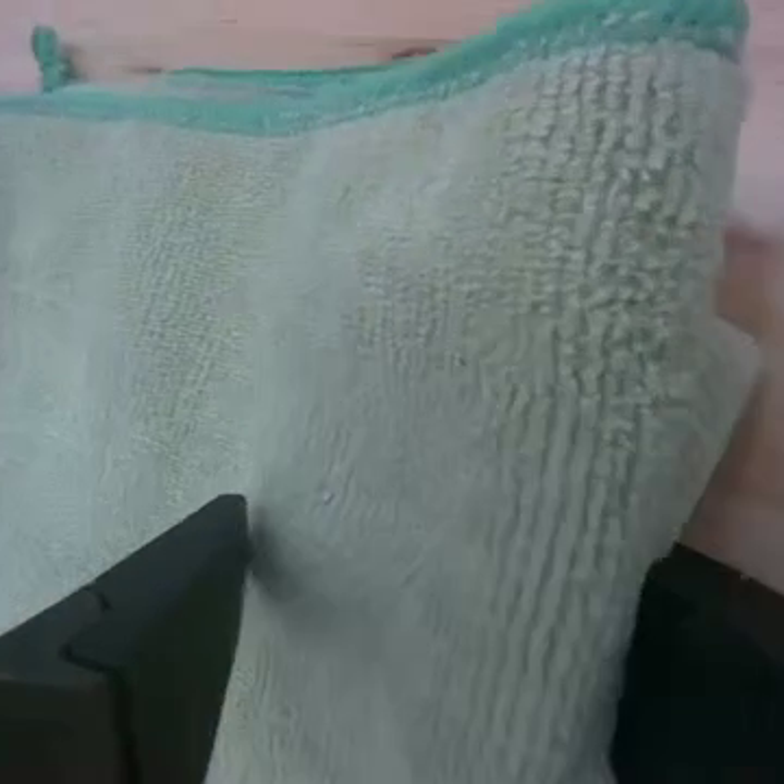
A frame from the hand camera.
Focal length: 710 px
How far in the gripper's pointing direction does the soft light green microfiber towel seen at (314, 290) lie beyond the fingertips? 0.7 cm
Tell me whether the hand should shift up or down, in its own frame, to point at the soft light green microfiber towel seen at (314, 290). up
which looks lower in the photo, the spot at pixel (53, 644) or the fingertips the spot at pixel (53, 644)
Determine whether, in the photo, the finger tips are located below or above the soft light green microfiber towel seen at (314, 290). below
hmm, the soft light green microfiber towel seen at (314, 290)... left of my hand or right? left
